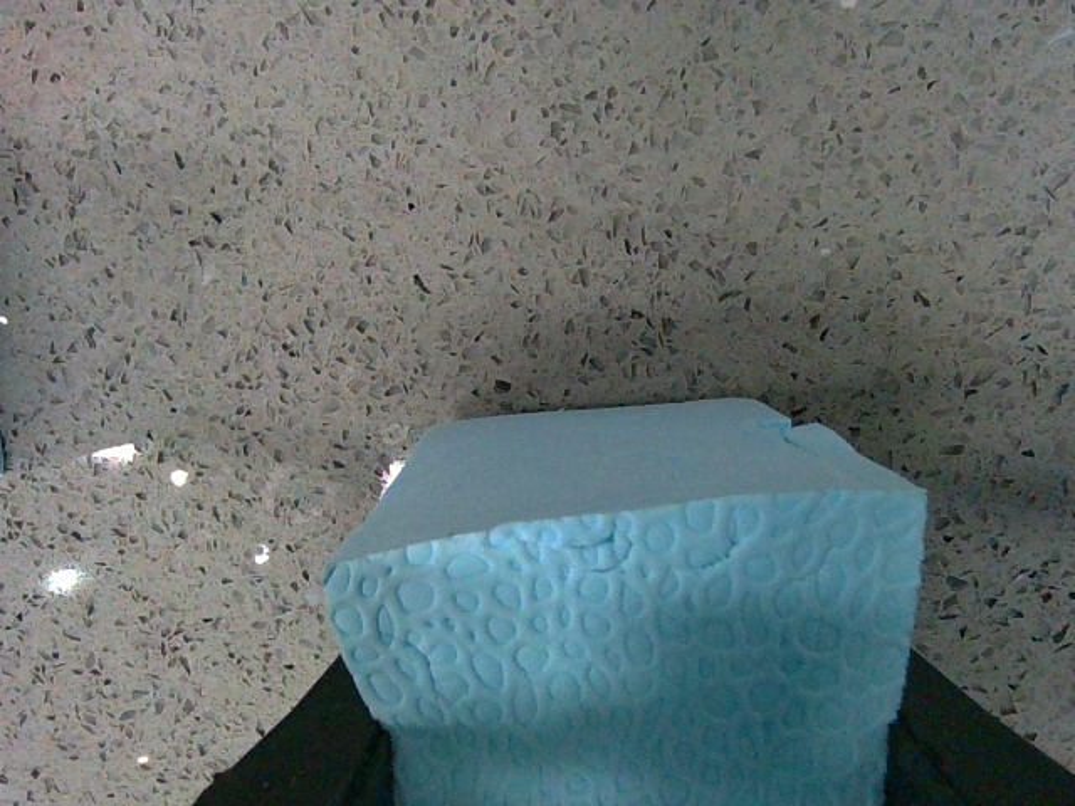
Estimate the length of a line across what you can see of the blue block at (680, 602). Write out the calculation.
Real size ≈ 5.7 cm
Edge pixels: (328, 602), (916, 602)
Apparent size = 916 − 328 = 588 px
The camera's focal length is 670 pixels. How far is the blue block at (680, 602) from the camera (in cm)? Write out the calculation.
Depth = focal length × real size / apparent size = 670 × 5.7 / 588 = 6.5 cm
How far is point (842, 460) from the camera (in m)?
0.072
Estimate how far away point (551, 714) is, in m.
0.066
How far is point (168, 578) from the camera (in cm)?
14.2
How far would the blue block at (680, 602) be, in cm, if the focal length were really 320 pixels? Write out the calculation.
Depth = focal length × real size / apparent size = 320 × 5.7 / 588 = 3.1 cm
